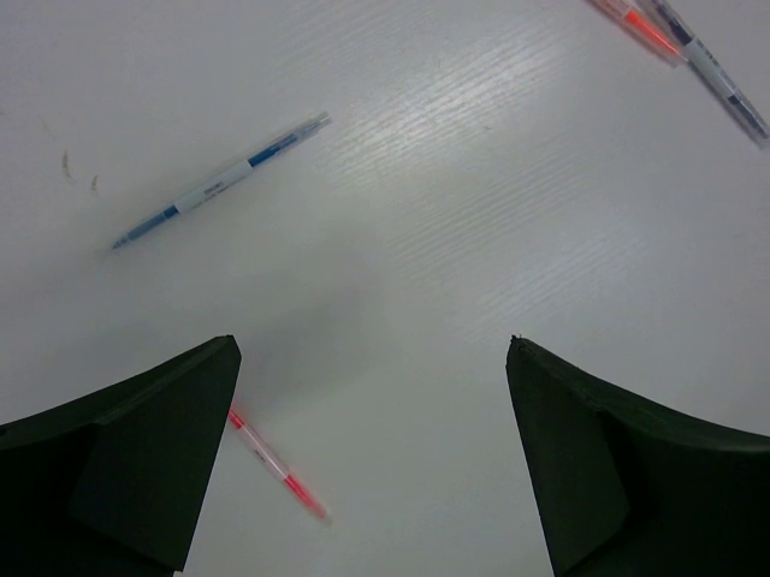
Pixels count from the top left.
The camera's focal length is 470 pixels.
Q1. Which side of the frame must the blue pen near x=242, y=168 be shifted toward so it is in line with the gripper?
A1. Right

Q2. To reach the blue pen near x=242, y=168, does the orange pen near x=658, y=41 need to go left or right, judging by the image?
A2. Left

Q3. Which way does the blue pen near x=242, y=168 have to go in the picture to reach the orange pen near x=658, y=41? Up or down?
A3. Up

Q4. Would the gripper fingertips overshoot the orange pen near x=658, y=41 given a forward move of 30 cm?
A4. Yes

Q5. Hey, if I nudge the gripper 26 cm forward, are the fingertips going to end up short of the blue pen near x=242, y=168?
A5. No

